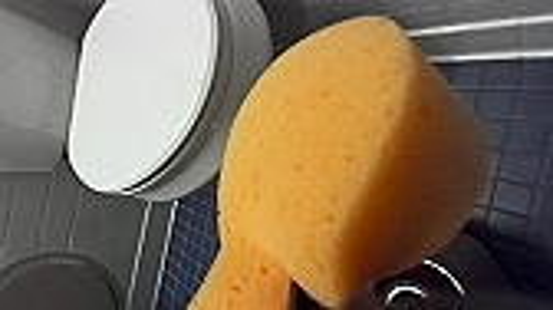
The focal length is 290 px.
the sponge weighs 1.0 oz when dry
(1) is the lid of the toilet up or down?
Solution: it's down
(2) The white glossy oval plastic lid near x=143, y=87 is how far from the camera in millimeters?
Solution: approximately 407 mm
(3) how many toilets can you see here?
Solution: just one
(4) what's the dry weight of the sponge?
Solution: 1.0 oz
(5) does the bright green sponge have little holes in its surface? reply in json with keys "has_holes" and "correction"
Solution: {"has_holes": true, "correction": "the sponge is orange, not bright green"}
